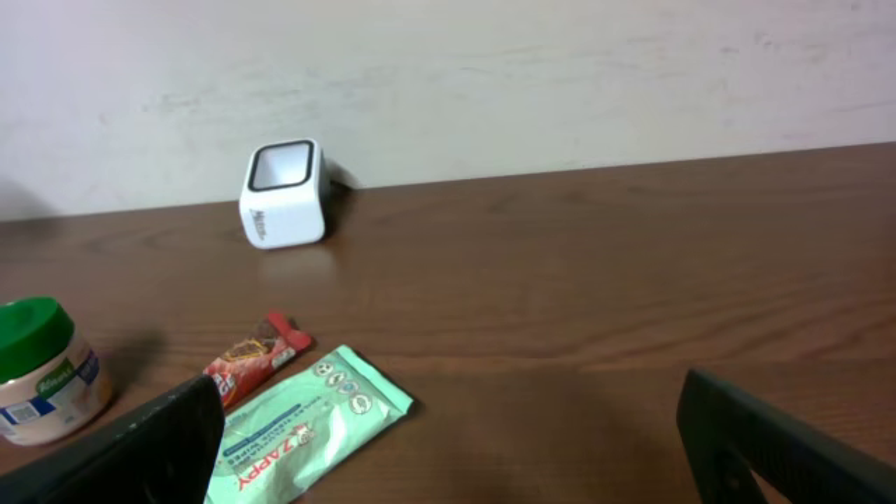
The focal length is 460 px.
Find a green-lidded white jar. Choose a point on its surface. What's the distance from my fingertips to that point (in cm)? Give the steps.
Where the fingertips would meet: pixel (442, 417), depth ≈ 9.5 cm
Green-lidded white jar: pixel (41, 371), depth ≈ 28.7 cm
Forward = object depth - fingertip depth = 28.7 - 9.5 = 19.2 cm
Right of the fingertips ≈ -25.7 cm
Down from the fingertips ≈ 4.3 cm
Straight-line distance = √(forward² + right² + down²) = √(19.2² + (-25.7)² + 4.3²) = 32.4 cm
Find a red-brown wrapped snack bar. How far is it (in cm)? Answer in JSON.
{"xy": [255, 356], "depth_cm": 33.2}
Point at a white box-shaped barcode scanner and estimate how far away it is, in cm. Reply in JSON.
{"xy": [284, 192], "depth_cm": 48.2}
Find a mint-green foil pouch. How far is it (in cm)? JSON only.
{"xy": [310, 429], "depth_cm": 26.8}
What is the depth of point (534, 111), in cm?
55.5
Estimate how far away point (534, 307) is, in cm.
37.1
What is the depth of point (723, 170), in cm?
54.6
